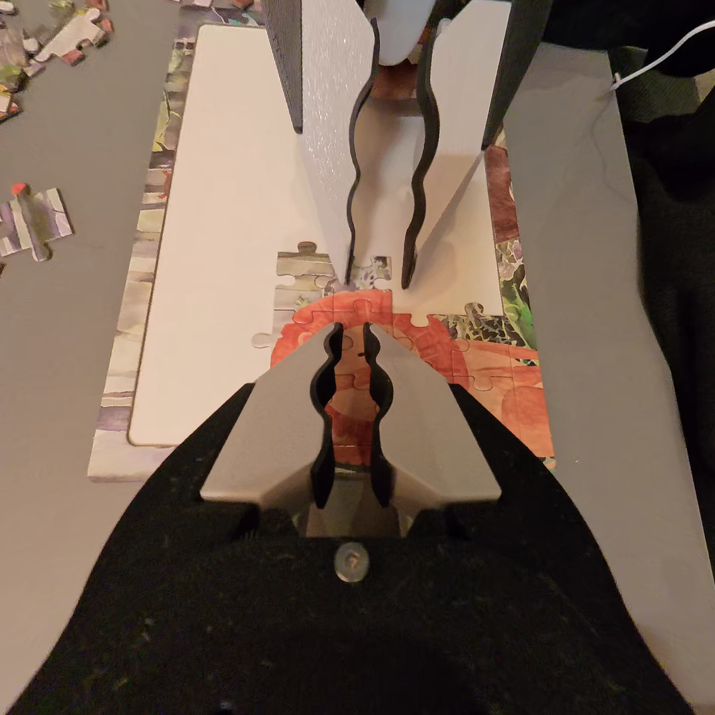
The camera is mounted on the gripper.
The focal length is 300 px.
How far is the surface at <363, 402> from where the picture was taken (centimetres)? Round it.
About 15 centimeters.
What's the as-the-crow-flies distance from the surface at <464, 70> to the surface at <170, 77> (centimetres)? Round it.
About 19 centimeters.
Which is further off, the surface at <136, 474> or the surface at <464, 70>?
The surface at <136, 474>.
Can you tell how far the surface at <194, 31> is from the camera (centimetres)? Round it.
About 20 centimeters.
The surface at <349, 244> or the surface at <170, 77>: which one is nearer the camera?
The surface at <349, 244>.
From the surface at <349, 244>, how far is the surface at <693, 26> (centimetres)? Round it.
About 30 centimeters.
Tell me the distance from the viewpoint to the surface at <693, 26>. Measure in centimetres. Round it.
About 20 centimeters.
